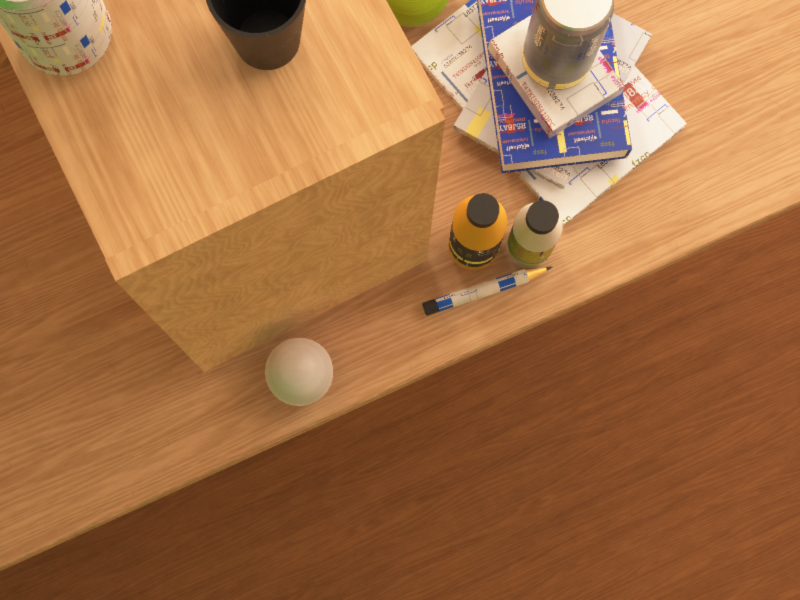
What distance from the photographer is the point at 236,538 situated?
6.761 ft

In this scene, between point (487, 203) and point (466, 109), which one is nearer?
point (487, 203)

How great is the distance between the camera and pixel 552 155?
1348 mm

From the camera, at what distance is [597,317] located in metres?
2.131

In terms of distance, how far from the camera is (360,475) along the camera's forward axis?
208.1 cm

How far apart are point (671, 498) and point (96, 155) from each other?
53.80 inches

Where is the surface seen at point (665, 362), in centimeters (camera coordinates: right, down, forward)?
(41.6, 9.8, 211.8)

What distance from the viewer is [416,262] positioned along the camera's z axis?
4.483 feet

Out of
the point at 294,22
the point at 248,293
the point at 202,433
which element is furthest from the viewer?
the point at 202,433

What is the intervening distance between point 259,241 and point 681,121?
22.88 inches

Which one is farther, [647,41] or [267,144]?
[647,41]

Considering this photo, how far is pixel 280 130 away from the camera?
3.078 feet

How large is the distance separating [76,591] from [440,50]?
3.549 ft

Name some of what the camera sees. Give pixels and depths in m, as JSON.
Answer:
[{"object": "cup", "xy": [260, 20], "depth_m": 0.949}, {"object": "marker", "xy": [481, 290], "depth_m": 1.364}]

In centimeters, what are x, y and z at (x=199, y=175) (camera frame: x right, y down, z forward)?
(-13.8, -8.6, 93.1)

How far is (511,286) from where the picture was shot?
1.369 m

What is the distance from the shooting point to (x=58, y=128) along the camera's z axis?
0.937 m

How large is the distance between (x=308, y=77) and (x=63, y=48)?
16.7 cm
